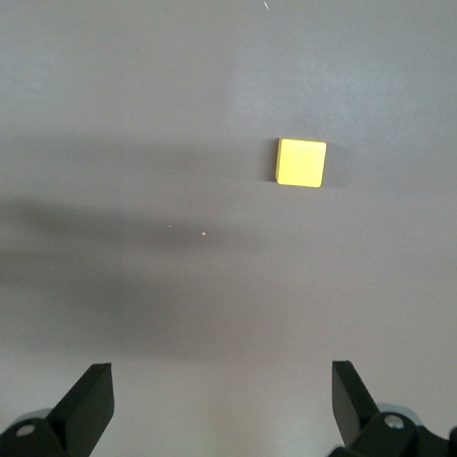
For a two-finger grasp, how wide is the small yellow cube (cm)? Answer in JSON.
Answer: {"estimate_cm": 5.0}
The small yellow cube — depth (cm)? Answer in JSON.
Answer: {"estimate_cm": 40.5}
